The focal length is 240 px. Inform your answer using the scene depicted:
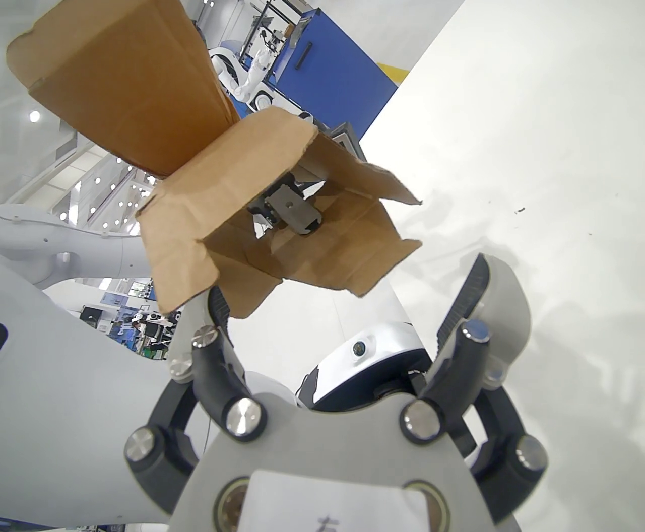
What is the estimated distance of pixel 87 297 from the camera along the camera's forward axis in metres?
4.16

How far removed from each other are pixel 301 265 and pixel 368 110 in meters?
1.54

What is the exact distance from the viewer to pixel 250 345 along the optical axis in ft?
7.56

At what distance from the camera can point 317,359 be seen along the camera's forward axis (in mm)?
1537

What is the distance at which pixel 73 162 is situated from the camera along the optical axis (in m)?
4.31

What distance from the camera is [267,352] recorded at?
201.5cm

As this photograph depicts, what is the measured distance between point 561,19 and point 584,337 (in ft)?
1.51

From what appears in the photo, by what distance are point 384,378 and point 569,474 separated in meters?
0.64

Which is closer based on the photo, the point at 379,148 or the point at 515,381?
the point at 515,381

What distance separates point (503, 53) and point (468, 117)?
125 mm

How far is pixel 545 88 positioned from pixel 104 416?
27.40 inches

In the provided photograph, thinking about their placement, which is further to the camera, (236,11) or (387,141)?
(236,11)

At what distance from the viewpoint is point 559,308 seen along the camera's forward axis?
0.25 m

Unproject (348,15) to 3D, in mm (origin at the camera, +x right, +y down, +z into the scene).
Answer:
(221, -3482, 3329)

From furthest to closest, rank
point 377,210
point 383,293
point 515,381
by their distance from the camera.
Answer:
1. point 383,293
2. point 515,381
3. point 377,210

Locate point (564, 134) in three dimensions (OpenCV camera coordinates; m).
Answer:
(0.286, -0.153, 0.290)

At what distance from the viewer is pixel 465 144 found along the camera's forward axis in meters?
0.40

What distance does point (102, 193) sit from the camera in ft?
15.72

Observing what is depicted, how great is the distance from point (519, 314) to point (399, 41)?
273.4cm

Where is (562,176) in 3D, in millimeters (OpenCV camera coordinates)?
(270, -96, 280)

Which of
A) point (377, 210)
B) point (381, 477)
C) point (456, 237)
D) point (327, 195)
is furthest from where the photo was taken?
point (456, 237)

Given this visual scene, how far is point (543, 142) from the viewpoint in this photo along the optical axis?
0.31 metres

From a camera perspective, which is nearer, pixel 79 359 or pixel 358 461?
pixel 358 461
